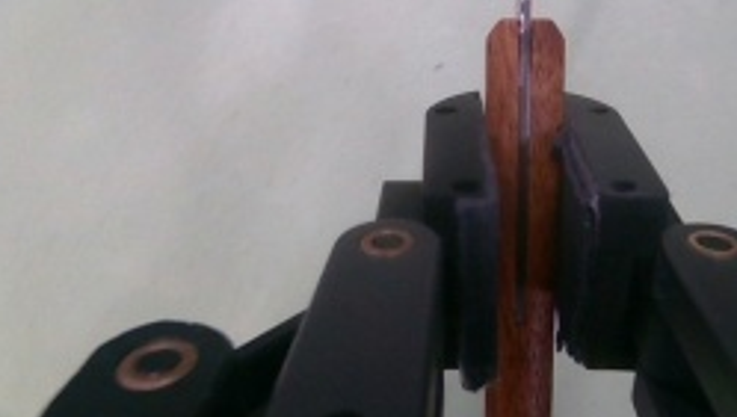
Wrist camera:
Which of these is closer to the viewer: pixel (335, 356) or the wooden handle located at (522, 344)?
Pixel (335, 356) is in front.
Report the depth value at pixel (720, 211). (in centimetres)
Around 16.1 cm.
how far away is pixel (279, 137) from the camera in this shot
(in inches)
It's 6.5 in away.
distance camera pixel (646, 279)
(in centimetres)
That's 8.3 cm.
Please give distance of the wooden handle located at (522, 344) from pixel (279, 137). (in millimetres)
Somewhere around 91 mm.
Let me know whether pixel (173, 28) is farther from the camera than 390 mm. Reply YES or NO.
NO.
